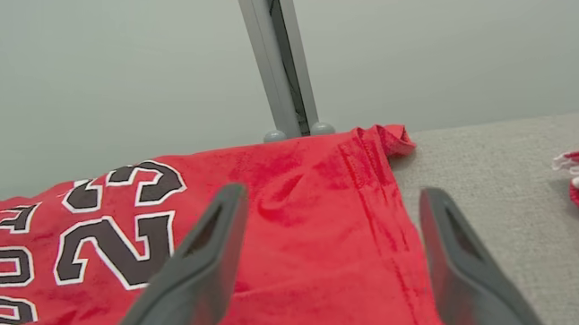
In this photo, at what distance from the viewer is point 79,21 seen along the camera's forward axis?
0.68 m

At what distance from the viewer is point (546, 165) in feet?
0.93

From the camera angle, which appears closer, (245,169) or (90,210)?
(90,210)

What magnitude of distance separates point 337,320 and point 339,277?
0.02 meters

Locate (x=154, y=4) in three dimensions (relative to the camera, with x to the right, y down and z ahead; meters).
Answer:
(-0.188, -0.223, 0.644)

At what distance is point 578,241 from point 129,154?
709mm

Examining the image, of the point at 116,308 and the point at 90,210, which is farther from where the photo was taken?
the point at 90,210

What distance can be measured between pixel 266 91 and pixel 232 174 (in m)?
0.39

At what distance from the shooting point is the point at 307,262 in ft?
0.79

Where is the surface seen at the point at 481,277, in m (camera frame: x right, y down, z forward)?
(0.035, 0.021, 0.075)

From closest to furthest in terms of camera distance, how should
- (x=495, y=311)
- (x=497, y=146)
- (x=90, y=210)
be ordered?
(x=495, y=311) < (x=90, y=210) < (x=497, y=146)

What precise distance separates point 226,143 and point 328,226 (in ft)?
1.62

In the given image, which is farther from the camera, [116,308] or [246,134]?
[246,134]

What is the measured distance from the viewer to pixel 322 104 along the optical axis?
2.276ft

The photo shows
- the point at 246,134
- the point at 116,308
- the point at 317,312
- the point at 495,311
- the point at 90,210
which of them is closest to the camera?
the point at 495,311

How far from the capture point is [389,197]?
11.15 inches

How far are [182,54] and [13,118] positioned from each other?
33.2 centimetres

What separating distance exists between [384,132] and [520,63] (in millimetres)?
398

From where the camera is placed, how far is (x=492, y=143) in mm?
331

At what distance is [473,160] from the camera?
0.31m

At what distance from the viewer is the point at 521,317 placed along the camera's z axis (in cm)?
6.7

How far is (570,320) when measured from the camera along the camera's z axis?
17.8 cm

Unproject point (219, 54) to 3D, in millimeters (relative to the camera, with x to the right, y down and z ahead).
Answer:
(-102, -161, 667)
